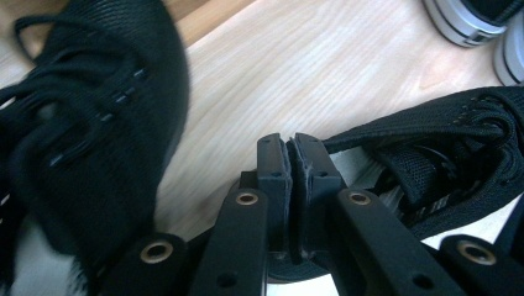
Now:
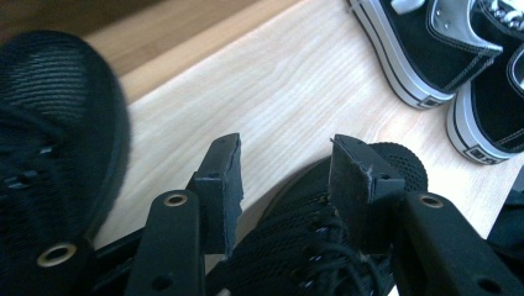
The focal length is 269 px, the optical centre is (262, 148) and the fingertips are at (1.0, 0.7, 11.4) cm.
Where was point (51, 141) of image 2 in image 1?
[142, 64]
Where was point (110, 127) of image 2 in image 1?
[178, 64]
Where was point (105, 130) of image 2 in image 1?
[176, 64]
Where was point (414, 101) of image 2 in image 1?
[461, 38]
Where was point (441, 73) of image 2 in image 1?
[492, 3]
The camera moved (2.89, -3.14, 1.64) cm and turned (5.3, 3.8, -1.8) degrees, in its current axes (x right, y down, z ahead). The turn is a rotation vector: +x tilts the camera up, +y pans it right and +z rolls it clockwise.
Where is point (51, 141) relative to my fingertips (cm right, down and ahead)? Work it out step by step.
Same point in image 1: (142, 64)
Lens distortion: small
Corrected for the turn = (142, 64) rotated by (-5.3, -3.8, 1.8) degrees = (126, 84)
Parallax in x = 126 - 51 = 75 px
Pixels from centre = 126 - 262 = -136 px
Depth = (focal length × move right - pixels from centre × move ahead) / parallax = (269 × 2.89 - (-136) × 1.64) / 75 = (777.41 - (-223.04)) / 75 = 1000.45 / 75 = 13.3 cm
Right of the camera = (x - centre x) × depth / focal length = (51 - 262) × 13.3 / 269 = -10.4 cm
Down from the camera = (y - centre y) × depth / focal length = (141 - 148) × 13.3 / 269 = -0.3 cm
Offset = (right, down, depth) - fingertips = (-10.4, -0.3, 13.3) - (1.0, 0.7, 11.4) = (-11.4, -1.0, 1.9) cm
Would closing now pinch that exact spot? no
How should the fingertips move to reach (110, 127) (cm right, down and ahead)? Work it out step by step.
Same point in image 1: (178, 64)
Lens distortion: small
Corrected for the turn = (178, 64) rotated by (-5.3, -3.8, 1.8) degrees = (163, 86)
Parallax in x = 163 - 110 = 53 px
Pixels from centre = 163 - 262 = -99 px
Depth = (focal length × move right - pixels from centre × move ahead) / parallax = (269 × 2.89 - (-99) × 1.64) / 53 = (777.41 - (-162.36)) / 53 = 939.77 / 53 = 17.7 cm
Right of the camera = (x - centre x) × depth / focal length = (110 - 262) × 17.7 / 269 = -10.0 cm
Down from the camera = (y - centre y) × depth / focal length = (127 - 148) × 17.7 / 269 = -1.4 cm
Offset = (right, down, depth) - fingertips = (-10.0, -1.4, 17.7) - (1.0, 0.7, 11.4) = (-11.0, -2.1, 6.3) cm
Would closing now pinch that exact spot? no
